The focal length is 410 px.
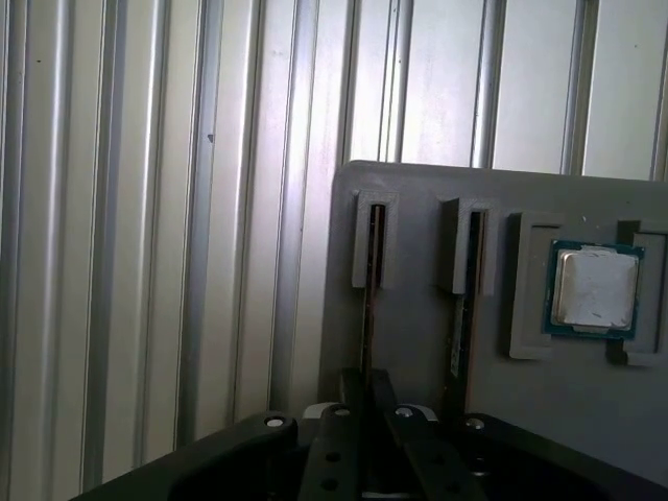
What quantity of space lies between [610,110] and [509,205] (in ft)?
0.202

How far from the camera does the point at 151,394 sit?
6.89 inches

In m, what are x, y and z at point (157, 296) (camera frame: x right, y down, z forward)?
(-0.075, 0.018, 0.173)

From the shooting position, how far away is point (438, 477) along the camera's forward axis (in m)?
0.081

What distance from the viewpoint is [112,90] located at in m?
0.171

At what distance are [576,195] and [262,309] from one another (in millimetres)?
138

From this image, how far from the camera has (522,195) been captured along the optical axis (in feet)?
0.545

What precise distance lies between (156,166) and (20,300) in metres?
0.081

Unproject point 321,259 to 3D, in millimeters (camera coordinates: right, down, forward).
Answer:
(-5, 2, 172)

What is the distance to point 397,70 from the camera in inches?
6.76

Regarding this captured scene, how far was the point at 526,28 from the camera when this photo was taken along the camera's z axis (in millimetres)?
171

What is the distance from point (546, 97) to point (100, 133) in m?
0.188

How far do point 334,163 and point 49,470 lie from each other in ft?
0.589

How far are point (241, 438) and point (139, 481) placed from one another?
0.078 feet

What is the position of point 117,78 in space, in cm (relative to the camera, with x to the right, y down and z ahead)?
(-9.1, -7.4, 17.1)

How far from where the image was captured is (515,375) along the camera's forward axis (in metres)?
0.170

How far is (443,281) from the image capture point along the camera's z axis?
6.36 inches

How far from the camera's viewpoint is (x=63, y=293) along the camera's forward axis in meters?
0.173
